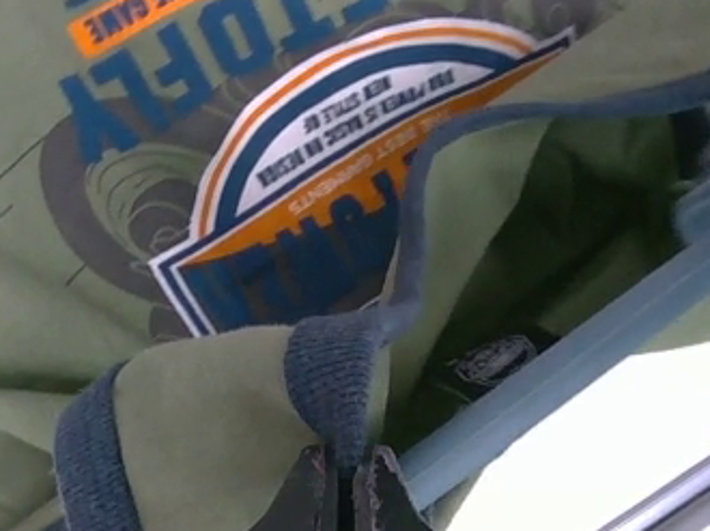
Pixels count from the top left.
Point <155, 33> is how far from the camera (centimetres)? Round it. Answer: About 27 centimetres from the camera.
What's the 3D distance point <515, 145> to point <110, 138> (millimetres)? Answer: Estimated: 132 millimetres.
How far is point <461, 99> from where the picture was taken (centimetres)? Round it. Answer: I'd estimate 32 centimetres.
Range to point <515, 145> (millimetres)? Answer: Approximately 288 millimetres.
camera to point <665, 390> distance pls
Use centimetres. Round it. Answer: It's about 38 centimetres away.
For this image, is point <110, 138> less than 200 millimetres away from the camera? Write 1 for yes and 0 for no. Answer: 0
